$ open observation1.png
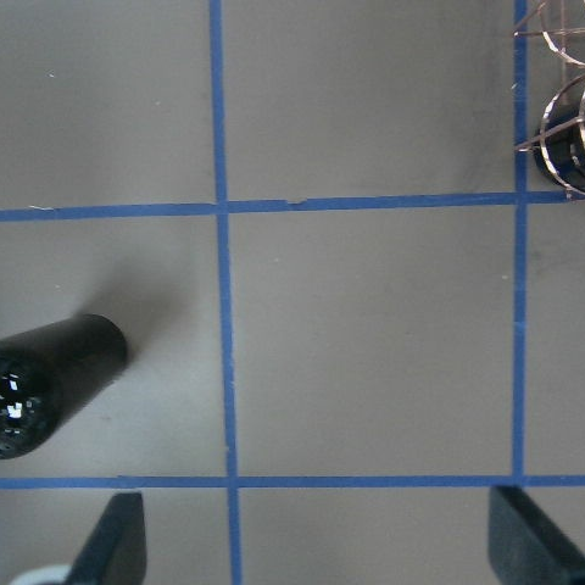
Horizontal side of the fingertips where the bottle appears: left
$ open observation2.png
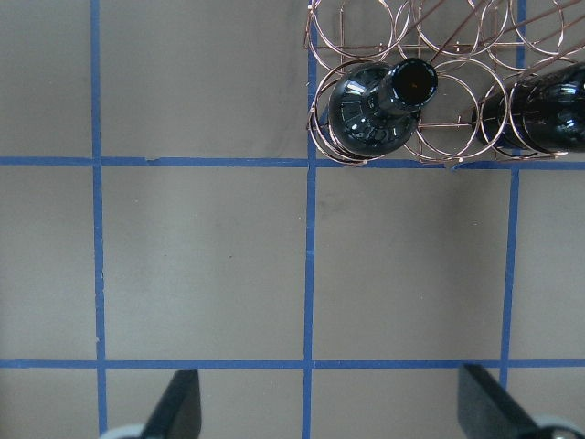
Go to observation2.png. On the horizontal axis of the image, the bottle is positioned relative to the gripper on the right.
